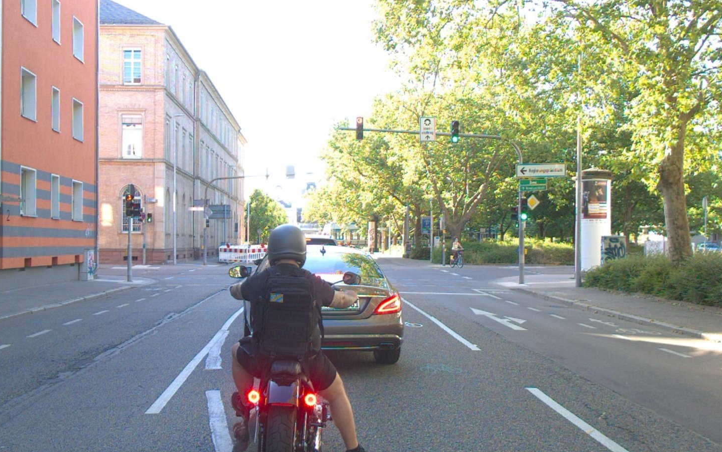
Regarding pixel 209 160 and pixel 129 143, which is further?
pixel 209 160

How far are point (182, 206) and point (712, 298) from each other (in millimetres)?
41558

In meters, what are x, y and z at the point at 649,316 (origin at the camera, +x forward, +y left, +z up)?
(17.18, -6.07, -1.82)

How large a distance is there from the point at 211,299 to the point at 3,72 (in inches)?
321

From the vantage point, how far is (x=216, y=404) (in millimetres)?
7505

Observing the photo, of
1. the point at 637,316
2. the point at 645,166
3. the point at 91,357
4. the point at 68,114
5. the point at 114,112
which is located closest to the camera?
the point at 91,357

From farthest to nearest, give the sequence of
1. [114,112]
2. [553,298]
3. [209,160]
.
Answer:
1. [209,160]
2. [114,112]
3. [553,298]

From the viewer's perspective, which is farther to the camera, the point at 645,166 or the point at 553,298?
the point at 553,298

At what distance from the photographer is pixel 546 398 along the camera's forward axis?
802 centimetres

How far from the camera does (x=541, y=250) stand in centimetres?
5267

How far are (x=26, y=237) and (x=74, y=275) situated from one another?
5.48m

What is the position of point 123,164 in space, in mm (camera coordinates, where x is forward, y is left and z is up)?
(47615, 14185, 3500)

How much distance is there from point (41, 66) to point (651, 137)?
709 inches

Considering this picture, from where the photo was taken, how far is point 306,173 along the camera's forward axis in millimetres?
51740

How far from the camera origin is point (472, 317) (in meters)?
16.8

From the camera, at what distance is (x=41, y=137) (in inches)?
963

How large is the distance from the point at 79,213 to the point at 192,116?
30216 millimetres

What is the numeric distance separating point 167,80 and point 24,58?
90.0ft

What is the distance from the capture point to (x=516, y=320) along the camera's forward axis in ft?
53.8

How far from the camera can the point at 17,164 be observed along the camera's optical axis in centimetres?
2251

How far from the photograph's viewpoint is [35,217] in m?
23.8

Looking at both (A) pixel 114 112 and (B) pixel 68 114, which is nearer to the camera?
(B) pixel 68 114

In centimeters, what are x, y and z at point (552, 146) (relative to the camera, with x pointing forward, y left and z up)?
(5076, -1195, 469)
